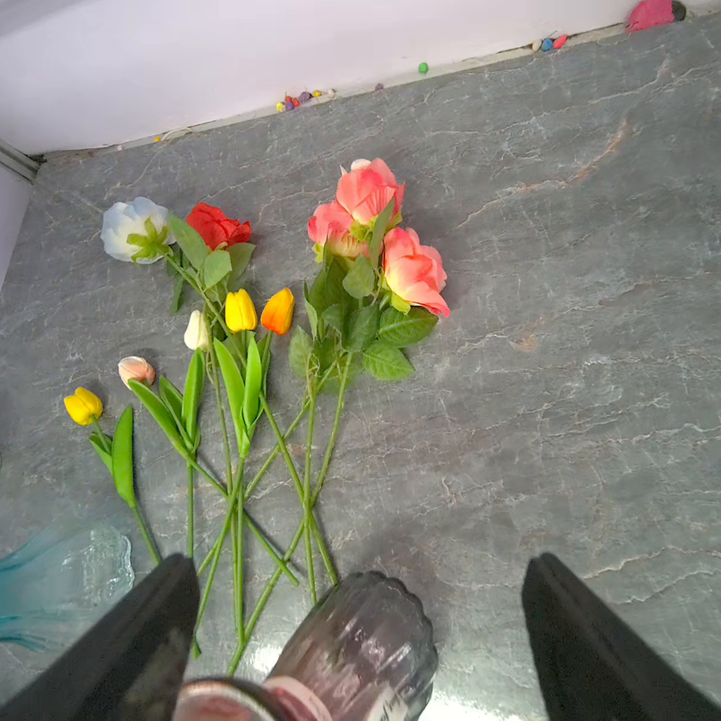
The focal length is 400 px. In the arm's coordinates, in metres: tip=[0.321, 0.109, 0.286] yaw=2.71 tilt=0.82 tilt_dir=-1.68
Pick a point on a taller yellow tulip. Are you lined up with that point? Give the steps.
Taller yellow tulip: at (239, 304)
Spot straight below the gripper: (462, 515)
Offset right in the image ≈ -0.221 m
Offset up in the image ≈ 0.196 m
Image right, in the arm's axes = (cos(yaw), sin(yaw)) = (cos(2.71), sin(2.71)) = (-0.908, 0.418)
Image up, in the arm's axes = (-sin(yaw), cos(yaw)) = (-0.418, -0.908)
Move = offset right × image right + offset up × image up = -0.221 × (-0.908, 0.418) + 0.196 × (-0.418, -0.908) = (0.119, -0.270) m
Goal = tip + move = (0.321, 0.109) + (0.119, -0.270) = (0.440, -0.161) m
Length of the move = √(0.119² + (-0.270)²) = 0.295 m
Lined up (within 0.02 m)? 0.295 ≥ 0.02, so no
